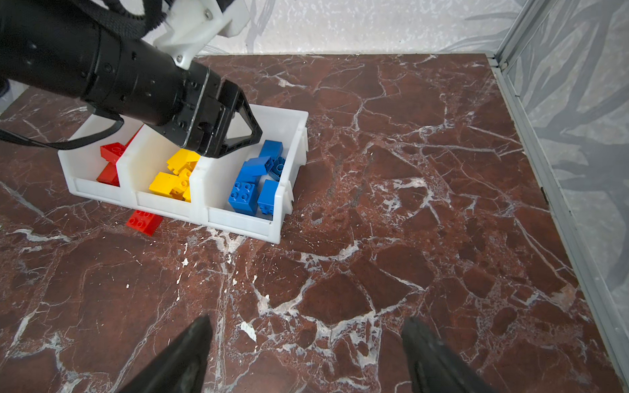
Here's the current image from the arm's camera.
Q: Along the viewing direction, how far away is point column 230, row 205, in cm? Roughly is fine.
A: 36
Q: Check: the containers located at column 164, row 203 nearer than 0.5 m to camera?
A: yep
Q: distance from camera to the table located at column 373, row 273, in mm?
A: 307
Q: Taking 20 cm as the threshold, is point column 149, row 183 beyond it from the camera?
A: yep
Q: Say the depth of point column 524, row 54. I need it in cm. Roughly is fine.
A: 51
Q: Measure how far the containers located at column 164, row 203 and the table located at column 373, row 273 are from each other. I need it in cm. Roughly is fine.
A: 31
